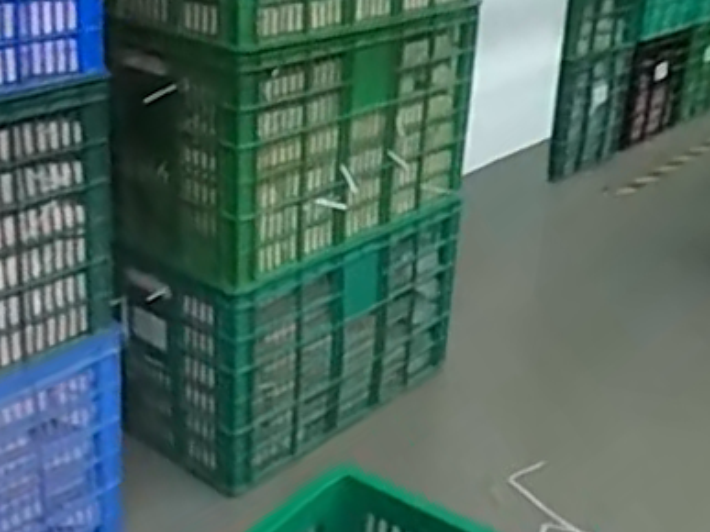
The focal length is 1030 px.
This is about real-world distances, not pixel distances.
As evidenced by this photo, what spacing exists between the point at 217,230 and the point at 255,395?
32.4 cm

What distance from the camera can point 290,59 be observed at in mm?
1544

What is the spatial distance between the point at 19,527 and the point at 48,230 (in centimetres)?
45.6

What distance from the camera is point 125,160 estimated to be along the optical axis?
1.676 meters

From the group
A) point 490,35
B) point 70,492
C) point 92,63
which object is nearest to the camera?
point 92,63

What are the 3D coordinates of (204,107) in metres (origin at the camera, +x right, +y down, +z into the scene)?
(-0.228, -0.241, 1.549)

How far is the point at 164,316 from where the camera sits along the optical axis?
5.716 feet

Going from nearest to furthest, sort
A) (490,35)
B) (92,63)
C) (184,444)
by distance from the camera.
(92,63), (184,444), (490,35)

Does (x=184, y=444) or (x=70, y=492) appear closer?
(x=70, y=492)

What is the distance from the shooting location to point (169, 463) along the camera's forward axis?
187.7 cm

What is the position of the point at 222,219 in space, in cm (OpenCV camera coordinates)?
(-20.6, -7.4, 160.5)

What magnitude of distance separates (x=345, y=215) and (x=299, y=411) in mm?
370

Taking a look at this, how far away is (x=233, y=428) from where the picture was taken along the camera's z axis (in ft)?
5.703

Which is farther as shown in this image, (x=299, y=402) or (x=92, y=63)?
(x=299, y=402)

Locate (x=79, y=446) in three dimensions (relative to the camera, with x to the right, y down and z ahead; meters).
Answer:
(-0.409, 0.266, 1.562)

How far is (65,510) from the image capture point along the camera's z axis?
5.207 feet

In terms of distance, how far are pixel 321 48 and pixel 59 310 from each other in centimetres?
56.1

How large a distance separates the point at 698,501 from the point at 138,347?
996 mm

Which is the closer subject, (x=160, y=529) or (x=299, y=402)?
(x=160, y=529)

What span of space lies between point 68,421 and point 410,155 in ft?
2.444

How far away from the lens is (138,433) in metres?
1.853

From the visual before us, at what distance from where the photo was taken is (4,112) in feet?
4.200

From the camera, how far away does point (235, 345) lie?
1.659 metres
